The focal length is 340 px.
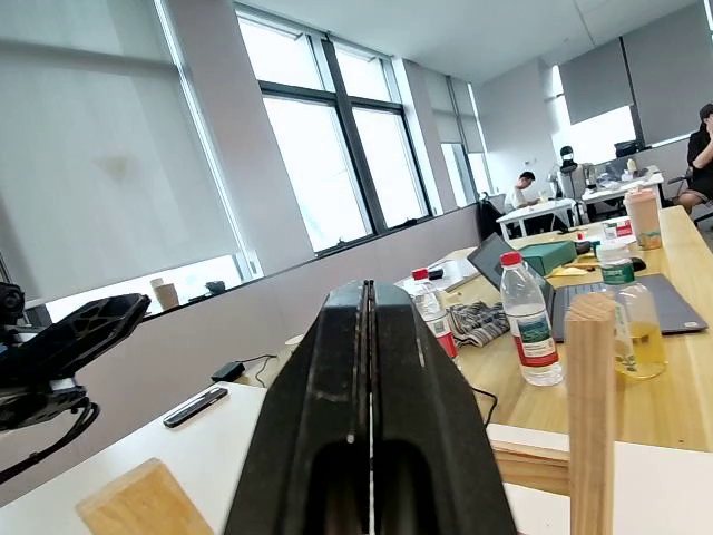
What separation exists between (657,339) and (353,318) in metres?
0.61

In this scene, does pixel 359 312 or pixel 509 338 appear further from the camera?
pixel 509 338

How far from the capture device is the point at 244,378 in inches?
42.17

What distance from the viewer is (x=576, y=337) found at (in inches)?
4.19

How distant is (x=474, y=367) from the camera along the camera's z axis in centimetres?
68.6

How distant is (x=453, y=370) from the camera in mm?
64

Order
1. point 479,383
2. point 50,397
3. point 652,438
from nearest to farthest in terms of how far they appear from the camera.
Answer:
1. point 50,397
2. point 652,438
3. point 479,383

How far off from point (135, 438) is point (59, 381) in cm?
78.3

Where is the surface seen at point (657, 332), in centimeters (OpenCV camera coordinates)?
(42.6, 8.3, 49.3)

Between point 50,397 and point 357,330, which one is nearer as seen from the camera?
point 357,330

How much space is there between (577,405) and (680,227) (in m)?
1.54

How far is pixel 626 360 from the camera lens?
496 millimetres

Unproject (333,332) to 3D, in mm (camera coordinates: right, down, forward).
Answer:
(-6, 11, 69)

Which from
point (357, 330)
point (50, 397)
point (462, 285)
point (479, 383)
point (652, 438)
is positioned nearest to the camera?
point (357, 330)

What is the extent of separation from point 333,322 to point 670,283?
99.0cm

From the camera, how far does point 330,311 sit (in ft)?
0.24

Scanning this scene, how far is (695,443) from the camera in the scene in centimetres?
36.8

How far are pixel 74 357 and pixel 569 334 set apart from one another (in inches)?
11.72

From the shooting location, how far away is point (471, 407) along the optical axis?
0.199 ft

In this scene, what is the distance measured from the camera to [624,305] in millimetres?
488

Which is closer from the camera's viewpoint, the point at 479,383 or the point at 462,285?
the point at 479,383

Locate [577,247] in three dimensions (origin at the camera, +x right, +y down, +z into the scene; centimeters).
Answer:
(80.9, -10.8, 129.6)

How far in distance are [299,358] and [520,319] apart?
564 millimetres
